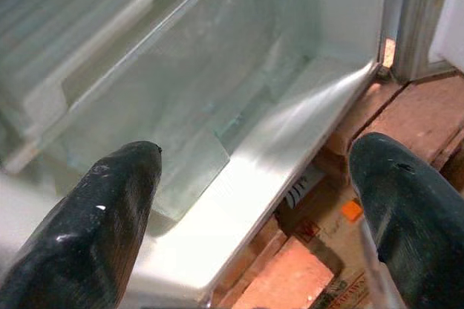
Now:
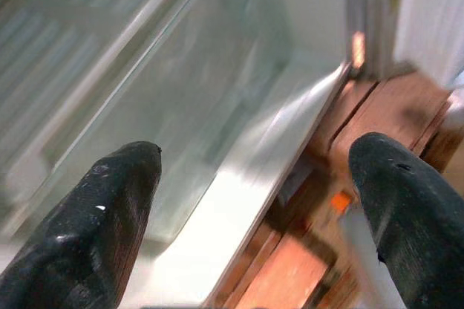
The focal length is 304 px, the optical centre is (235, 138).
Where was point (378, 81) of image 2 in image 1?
[408, 83]
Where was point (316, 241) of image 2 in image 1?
[323, 247]
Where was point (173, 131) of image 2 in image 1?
[194, 101]
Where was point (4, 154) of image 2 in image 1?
[22, 84]
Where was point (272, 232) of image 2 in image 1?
[279, 231]
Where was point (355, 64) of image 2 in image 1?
[385, 64]
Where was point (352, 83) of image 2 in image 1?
[379, 83]
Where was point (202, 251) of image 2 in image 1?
[207, 235]
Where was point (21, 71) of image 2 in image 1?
[51, 12]
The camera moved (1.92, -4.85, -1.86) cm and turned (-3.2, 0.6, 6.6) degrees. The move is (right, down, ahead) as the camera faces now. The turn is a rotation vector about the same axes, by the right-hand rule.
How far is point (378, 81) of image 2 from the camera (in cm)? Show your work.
Same point in image 1: (408, 83)
Lens distortion: small
With the camera's turn undone = (408, 83) rotated by (3.2, -0.6, -6.6) degrees = (398, 46)
Disparity in y = 46 - 81 = -35 px
Pixels from centre = 46 - 138 = -92 px
Depth = (focal length * move down - pixels from centre * move ahead) / disparity = (304 * (-4.85) - (-92) * (-1.86)) / (-35) = (-1474.4 - 171.12) / (-35) = -1645.52 / (-35) = 47.0 cm
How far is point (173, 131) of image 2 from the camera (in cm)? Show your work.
Same point in image 1: (194, 101)
Lens distortion: small
With the camera's turn undone = (194, 101) rotated by (3.2, -0.6, -6.6) degrees = (185, 89)
Disparity in y = 89 - 131 = -42 px
Pixels from centre = 89 - 138 = -49 px
Depth = (focal length * move down - pixels from centre * move ahead) / disparity = (304 * (-4.85) - (-49) * (-1.86)) / (-42) = (-1474.4 - 91.14) / (-42) = -1565.54 / (-42) = 37.3 cm
